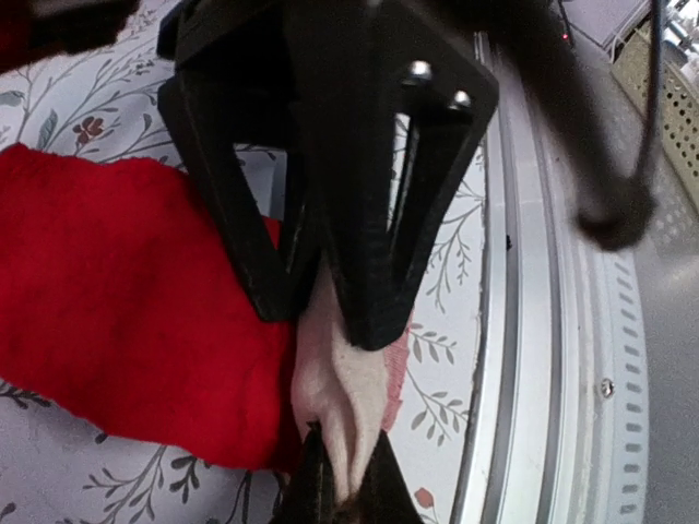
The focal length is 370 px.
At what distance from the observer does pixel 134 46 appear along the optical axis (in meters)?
0.157

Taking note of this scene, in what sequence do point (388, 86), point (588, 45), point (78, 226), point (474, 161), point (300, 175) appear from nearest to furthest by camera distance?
1. point (388, 86)
2. point (78, 226)
3. point (300, 175)
4. point (474, 161)
5. point (588, 45)

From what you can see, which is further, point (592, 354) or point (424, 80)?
point (592, 354)

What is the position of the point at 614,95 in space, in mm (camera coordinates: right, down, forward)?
(340, -205, 358)

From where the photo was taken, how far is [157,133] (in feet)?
0.452

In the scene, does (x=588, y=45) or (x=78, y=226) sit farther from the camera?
(x=588, y=45)

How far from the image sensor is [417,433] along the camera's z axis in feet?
0.381

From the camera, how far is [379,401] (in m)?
0.087

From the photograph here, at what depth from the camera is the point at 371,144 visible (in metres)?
0.062

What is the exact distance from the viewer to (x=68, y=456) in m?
0.079

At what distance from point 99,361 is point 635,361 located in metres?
0.246

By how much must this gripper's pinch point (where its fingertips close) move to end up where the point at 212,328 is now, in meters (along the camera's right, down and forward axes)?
(-0.038, -0.032, 0.006)

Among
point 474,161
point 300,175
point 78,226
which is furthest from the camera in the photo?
point 474,161

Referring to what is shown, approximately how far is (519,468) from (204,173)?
0.500 feet

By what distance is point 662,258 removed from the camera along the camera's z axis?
22.3 centimetres

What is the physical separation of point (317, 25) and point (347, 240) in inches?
1.61

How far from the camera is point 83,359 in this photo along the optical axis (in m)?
0.082

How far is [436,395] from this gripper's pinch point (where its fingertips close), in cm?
4.4

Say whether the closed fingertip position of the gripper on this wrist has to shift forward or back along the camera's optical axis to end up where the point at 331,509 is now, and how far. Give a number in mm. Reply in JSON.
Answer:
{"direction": "back", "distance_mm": 26}

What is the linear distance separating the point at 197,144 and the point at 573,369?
178mm

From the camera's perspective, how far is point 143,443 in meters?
0.090

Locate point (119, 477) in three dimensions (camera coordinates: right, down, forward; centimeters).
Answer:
(-6.7, 6.5, 8.2)

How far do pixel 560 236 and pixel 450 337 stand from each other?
4.03 inches

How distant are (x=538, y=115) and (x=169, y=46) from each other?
9.95 inches

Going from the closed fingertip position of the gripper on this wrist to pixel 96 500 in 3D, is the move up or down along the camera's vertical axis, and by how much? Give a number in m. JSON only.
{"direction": "down", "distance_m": 0.020}

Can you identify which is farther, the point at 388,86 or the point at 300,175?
the point at 300,175

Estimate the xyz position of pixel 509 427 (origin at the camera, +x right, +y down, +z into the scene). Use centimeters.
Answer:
(6.4, 6.7, 12.7)
